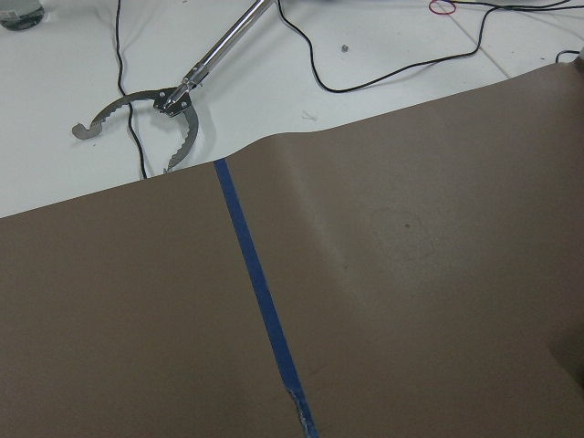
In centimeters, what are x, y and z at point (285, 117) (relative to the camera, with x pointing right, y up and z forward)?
(-0.9, 13.3, 54.2)

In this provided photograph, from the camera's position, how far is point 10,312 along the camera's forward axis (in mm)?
296

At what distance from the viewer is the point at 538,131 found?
37.2cm

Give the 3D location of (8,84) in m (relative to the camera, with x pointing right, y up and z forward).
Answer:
(-0.393, 0.190, 0.585)

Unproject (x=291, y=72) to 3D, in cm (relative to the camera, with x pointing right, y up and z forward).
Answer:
(-0.1, 20.7, 58.9)

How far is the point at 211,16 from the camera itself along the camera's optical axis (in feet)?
2.178

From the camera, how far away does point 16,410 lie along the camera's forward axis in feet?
0.858

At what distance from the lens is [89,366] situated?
0.275m

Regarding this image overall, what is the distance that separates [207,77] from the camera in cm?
58.9

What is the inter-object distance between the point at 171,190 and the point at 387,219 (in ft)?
0.577

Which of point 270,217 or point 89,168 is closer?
point 270,217

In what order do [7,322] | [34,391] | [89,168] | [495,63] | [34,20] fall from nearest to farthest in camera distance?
[34,391]
[7,322]
[89,168]
[495,63]
[34,20]

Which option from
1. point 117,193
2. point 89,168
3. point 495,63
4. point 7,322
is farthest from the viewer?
point 495,63

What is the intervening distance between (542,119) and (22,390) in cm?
45.6

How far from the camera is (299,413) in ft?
0.839

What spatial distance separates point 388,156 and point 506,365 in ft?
0.598

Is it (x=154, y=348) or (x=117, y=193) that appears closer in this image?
(x=154, y=348)

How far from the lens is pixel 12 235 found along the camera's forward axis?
330mm

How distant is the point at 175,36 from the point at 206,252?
454mm

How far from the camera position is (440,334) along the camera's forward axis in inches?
10.99

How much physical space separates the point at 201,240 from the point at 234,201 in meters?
0.043

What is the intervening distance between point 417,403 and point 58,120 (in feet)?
1.745

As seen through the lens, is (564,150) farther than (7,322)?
Yes
